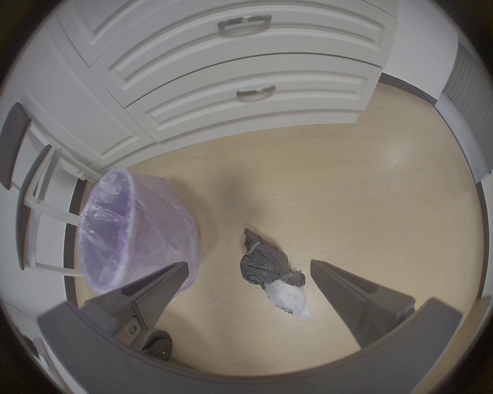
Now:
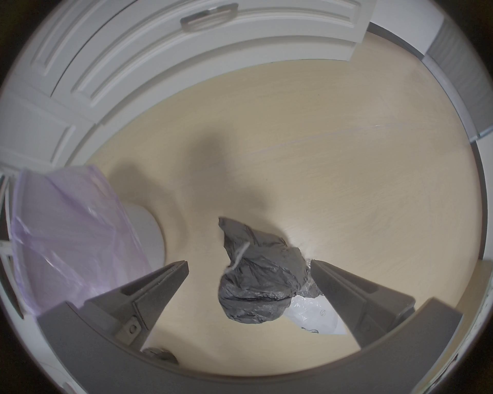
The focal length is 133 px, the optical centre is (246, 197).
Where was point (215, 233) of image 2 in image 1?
[237, 240]
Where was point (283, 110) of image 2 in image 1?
[293, 168]
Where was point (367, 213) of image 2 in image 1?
[340, 244]
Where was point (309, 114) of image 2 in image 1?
[310, 172]
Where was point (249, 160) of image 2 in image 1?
[266, 198]
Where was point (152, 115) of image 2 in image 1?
[202, 150]
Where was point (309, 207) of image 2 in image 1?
[299, 233]
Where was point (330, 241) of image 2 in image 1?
[310, 258]
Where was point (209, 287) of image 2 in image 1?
[224, 277]
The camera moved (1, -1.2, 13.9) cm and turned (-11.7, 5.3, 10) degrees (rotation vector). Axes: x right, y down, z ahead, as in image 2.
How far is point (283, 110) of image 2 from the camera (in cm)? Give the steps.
In image 1: (293, 168)
Lens distortion: too large to triangulate
Depth ≈ 23.5 cm
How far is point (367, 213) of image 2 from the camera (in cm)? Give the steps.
In image 1: (340, 244)
Lens distortion: too large to triangulate
Depth ≈ 19.1 cm
